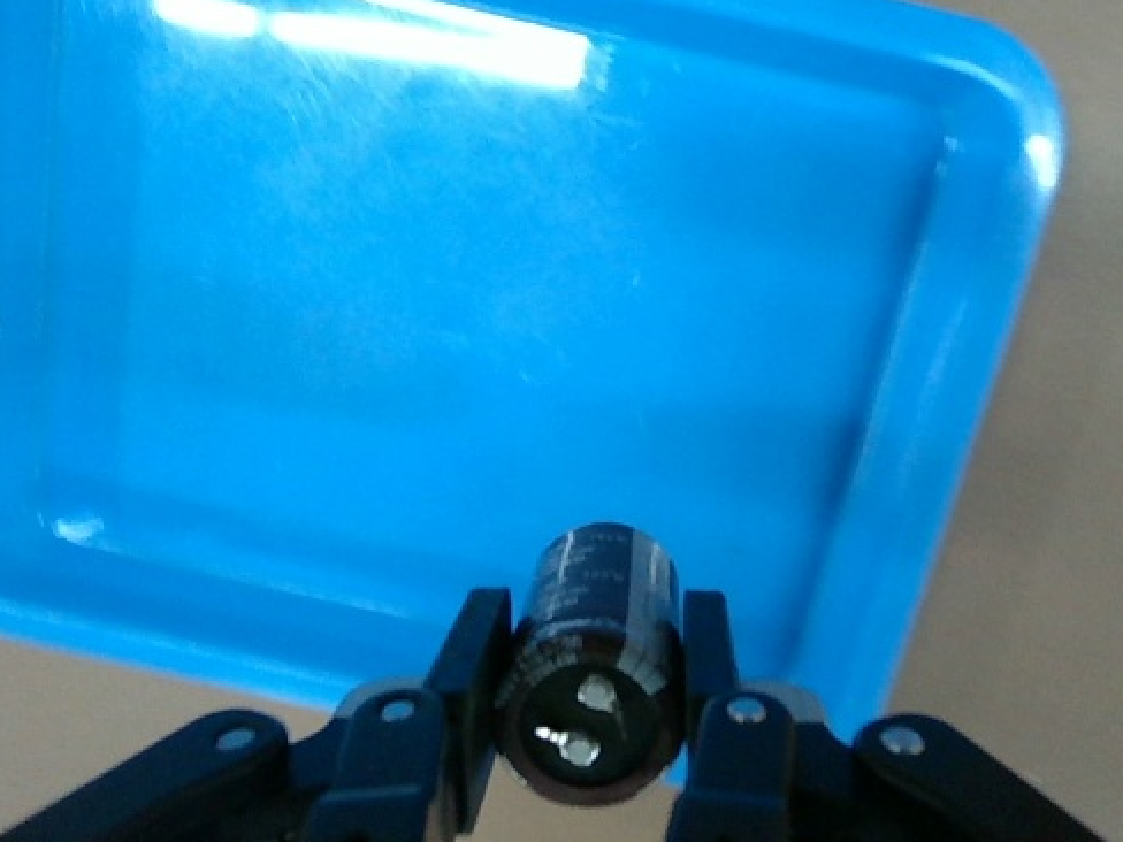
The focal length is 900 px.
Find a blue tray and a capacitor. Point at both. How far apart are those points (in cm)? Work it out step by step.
Blue tray: pixel (383, 235), depth ~ 29.4 cm
Capacitor: pixel (592, 689), depth ~ 13.0 cm
Offset in the image plane ~ 11.6 cm
Depth offset = 29.4 - 13.0 = 16.4 cm
Straight-line distance = sqrt(offset in the image plane**2 + depth offset**2) = sqrt(11.6**2 + 16.4**2) = 20.1 cm
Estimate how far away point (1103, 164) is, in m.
0.28
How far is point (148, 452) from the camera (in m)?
0.32
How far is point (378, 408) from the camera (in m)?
0.31
